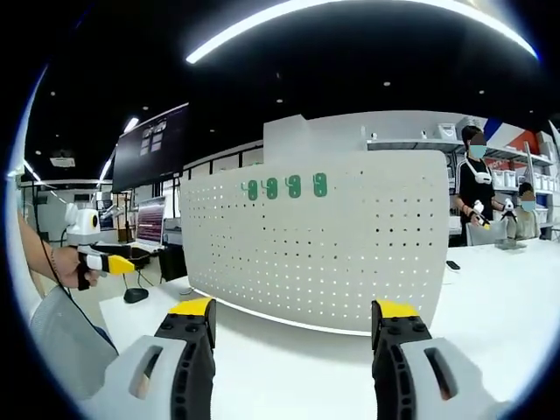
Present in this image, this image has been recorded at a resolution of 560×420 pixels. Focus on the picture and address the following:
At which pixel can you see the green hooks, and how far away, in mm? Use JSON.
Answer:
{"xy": [295, 185], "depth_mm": 363}

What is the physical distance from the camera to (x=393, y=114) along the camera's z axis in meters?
2.292

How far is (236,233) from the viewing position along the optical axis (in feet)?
1.431

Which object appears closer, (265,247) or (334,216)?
(334,216)

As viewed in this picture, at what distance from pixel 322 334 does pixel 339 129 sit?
2942 millimetres

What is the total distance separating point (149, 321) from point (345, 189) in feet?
1.869

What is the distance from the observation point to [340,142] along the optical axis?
8.779ft

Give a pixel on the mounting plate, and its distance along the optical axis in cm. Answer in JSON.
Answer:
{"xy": [332, 254], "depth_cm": 33.9}

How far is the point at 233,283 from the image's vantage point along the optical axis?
1.494ft

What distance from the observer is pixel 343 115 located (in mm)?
2649

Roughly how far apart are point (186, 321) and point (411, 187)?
13.55 inches

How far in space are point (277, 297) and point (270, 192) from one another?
0.241 metres

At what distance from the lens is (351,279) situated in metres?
0.325

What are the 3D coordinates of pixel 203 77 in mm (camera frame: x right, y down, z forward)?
(-1246, -1967, 1879)

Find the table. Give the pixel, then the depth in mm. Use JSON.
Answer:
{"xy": [289, 359], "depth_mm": 266}

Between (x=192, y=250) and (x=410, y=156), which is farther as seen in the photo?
(x=192, y=250)

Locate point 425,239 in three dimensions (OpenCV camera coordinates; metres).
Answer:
(0.239, 0.043, 0.263)

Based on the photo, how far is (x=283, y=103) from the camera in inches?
103.75

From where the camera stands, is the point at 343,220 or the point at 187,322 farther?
the point at 343,220

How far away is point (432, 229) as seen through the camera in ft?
0.840
